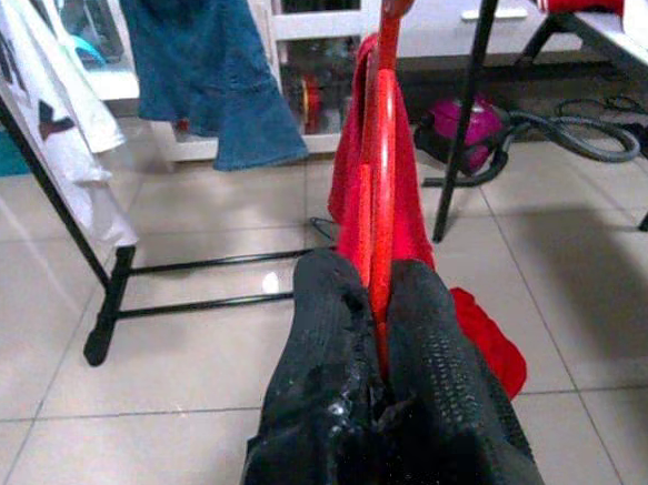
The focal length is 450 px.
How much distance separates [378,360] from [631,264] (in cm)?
122.7

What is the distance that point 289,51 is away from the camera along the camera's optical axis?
1.19 meters

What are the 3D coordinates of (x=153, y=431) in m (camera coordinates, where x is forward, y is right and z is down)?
(0.852, -0.320, 0.355)

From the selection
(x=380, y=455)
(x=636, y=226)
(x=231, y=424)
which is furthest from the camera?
(x=636, y=226)

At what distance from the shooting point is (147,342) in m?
1.00

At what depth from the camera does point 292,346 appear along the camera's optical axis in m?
0.07

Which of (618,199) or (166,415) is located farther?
(618,199)

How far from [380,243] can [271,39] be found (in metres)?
1.18

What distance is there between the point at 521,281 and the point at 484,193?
0.34m

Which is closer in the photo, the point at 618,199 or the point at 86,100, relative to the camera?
the point at 86,100

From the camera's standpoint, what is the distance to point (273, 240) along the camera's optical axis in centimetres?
120.2

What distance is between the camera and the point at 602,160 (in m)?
1.33

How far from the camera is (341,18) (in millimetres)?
1117

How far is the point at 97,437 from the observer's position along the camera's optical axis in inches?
33.73

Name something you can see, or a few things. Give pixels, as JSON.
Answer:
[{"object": "red hanger", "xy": [381, 140]}]

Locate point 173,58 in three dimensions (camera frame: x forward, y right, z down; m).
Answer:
(0.704, -0.236, -0.291)

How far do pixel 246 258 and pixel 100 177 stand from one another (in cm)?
47.2

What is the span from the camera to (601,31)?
380 mm
